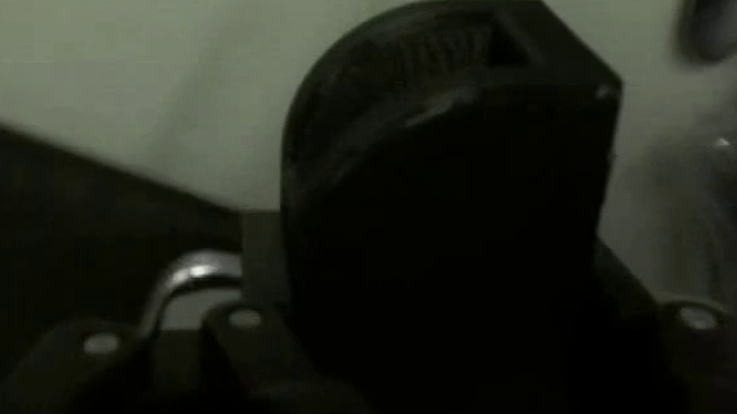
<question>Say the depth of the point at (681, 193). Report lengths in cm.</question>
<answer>Approximately 29.0 centimetres.</answer>
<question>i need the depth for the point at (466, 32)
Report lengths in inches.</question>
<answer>Approximately 6.5 inches.</answer>
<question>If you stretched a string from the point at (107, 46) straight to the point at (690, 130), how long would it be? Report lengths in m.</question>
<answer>Approximately 0.162 metres.</answer>
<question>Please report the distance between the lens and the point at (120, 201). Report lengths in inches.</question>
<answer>Approximately 9.7 inches.</answer>
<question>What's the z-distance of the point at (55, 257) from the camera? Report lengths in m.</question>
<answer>Approximately 0.247 metres.</answer>
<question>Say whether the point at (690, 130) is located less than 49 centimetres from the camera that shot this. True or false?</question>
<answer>True.</answer>
